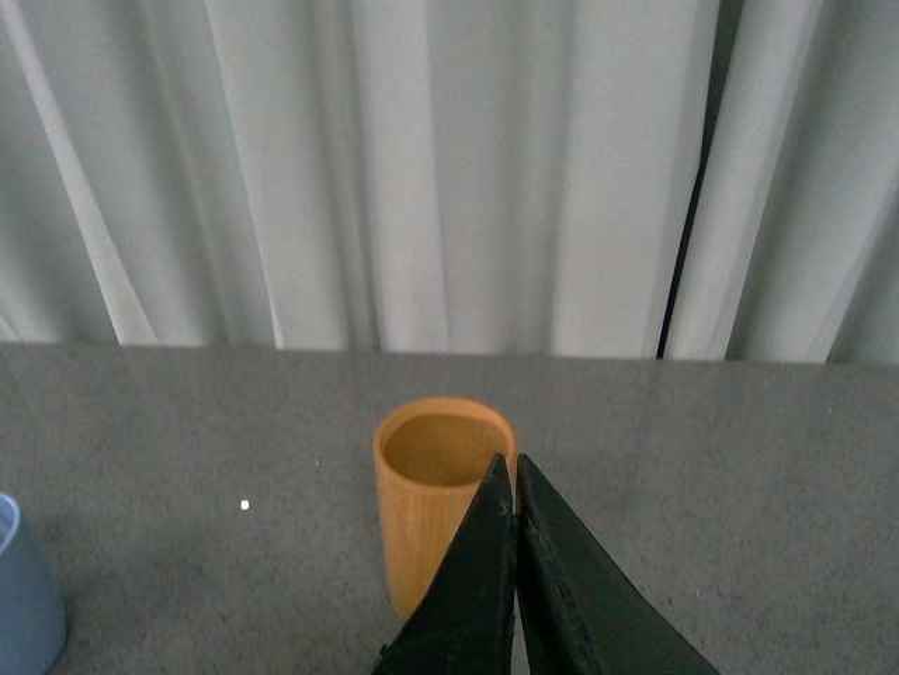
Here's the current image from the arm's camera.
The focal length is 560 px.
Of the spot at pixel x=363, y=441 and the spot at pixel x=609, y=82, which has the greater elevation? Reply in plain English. The spot at pixel x=609, y=82 is higher.
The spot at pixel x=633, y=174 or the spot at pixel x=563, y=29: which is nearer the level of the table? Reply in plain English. The spot at pixel x=633, y=174 is lower.
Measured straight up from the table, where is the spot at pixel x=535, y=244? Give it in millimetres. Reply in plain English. Its height is 125 mm.
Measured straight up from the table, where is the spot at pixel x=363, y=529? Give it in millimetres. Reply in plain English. It's 0 mm up.
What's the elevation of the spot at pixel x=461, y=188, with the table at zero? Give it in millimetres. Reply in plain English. It's 193 mm up.
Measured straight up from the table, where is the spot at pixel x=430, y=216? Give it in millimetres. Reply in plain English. It's 166 mm up.
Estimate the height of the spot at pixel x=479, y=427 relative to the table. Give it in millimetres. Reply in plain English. Its height is 121 mm.
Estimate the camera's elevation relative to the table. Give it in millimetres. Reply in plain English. The camera is at 342 mm.
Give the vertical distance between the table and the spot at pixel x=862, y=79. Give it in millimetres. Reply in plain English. It's 288 mm up.
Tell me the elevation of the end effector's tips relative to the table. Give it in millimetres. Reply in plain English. I'd estimate 271 mm.
